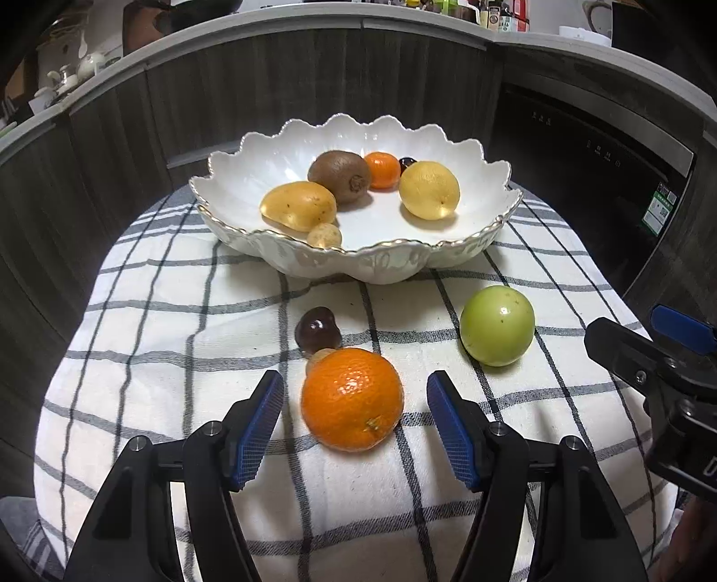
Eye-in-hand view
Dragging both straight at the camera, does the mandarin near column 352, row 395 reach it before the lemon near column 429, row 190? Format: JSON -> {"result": "yes"}
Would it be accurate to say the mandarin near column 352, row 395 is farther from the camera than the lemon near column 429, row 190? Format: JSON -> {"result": "no"}
